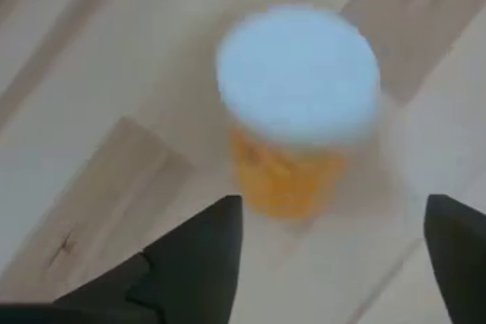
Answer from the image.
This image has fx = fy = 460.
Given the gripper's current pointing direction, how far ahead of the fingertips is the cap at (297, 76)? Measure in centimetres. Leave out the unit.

2.6

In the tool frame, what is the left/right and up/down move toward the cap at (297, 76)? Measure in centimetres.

0.9 to the left, 2.7 up

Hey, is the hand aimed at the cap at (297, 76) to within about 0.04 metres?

yep

